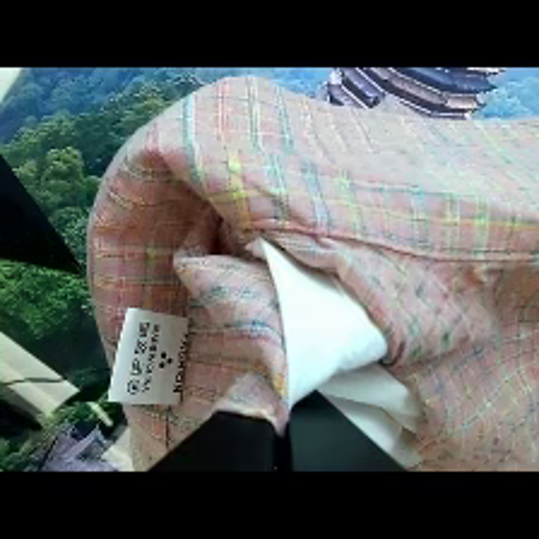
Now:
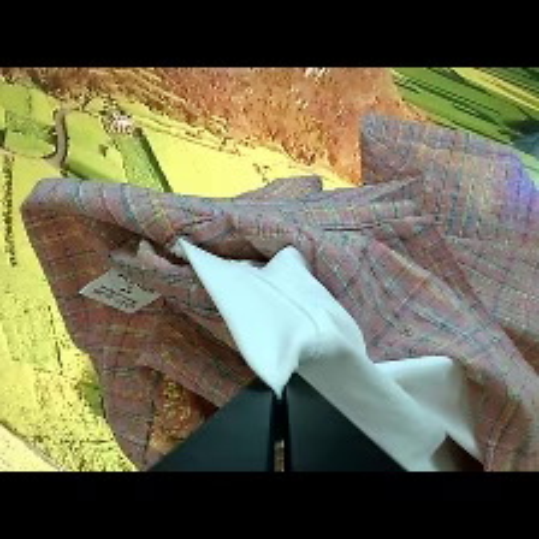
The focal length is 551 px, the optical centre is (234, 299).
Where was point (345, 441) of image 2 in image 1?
on the gripper
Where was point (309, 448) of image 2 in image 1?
on the gripper
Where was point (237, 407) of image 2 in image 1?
on the gripper
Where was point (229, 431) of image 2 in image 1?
on the gripper
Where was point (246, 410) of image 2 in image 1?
on the gripper
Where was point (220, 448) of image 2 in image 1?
on the gripper
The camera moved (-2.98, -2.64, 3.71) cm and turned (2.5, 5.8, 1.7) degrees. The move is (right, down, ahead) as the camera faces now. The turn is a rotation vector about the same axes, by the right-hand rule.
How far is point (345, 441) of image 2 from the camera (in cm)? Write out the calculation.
Match in image 1: it moves with the camera, so can't triangulate
Depth by eye: about 11.5 cm
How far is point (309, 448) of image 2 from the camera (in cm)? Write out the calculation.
Match in image 1: it moves with the camera, so can't triangulate
Depth by eye: about 11.3 cm
